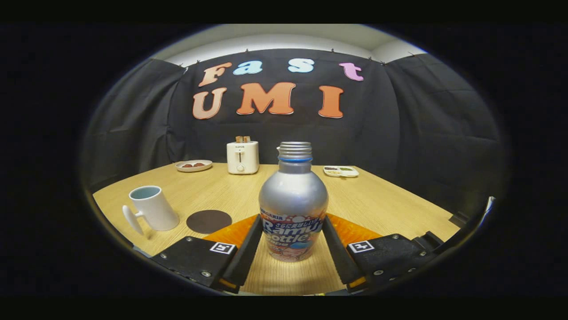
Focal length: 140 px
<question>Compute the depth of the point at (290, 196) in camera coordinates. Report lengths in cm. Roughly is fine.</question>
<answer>11 cm.</answer>
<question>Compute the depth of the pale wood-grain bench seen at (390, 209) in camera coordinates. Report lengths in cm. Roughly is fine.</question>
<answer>28 cm.</answer>
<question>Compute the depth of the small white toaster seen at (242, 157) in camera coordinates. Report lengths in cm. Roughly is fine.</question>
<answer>64 cm.</answer>
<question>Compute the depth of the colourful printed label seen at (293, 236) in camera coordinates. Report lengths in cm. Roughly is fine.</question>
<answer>12 cm.</answer>
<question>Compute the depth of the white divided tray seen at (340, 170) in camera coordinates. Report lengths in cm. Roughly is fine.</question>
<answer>63 cm.</answer>
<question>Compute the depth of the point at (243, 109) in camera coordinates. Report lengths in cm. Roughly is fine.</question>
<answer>85 cm.</answer>
